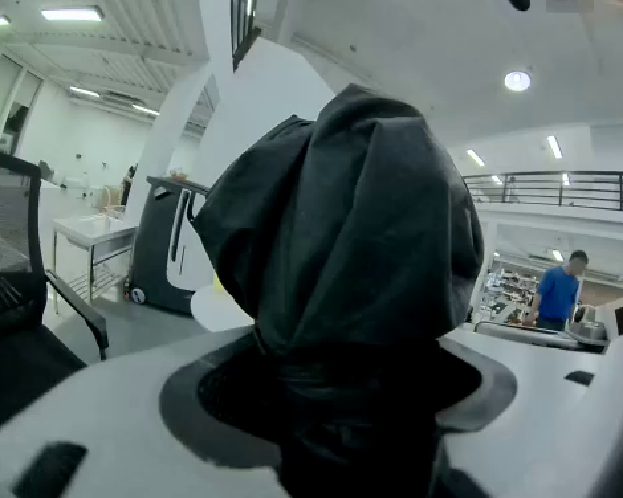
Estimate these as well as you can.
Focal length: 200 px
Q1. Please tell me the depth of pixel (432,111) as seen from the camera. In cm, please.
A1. 468.3 cm

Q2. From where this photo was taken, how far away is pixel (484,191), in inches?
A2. 165.4 in

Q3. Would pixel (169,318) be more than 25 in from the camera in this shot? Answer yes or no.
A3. yes

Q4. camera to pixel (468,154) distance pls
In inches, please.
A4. 210.6 in

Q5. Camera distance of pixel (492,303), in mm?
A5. 3365 mm

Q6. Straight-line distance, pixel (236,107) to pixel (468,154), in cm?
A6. 744.3 cm

